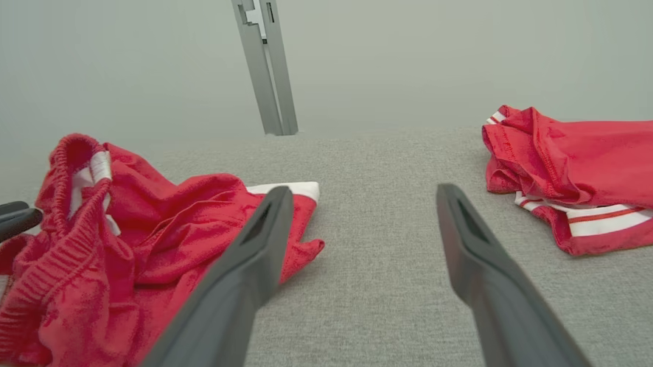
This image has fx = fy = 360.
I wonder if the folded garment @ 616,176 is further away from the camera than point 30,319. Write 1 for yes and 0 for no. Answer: 1
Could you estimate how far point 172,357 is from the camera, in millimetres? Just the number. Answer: 61
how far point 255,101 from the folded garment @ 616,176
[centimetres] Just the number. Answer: 67.2
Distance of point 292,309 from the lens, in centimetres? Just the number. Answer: 24.5
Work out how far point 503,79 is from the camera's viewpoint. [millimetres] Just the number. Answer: 711
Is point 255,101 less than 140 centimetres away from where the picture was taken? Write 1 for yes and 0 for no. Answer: 1
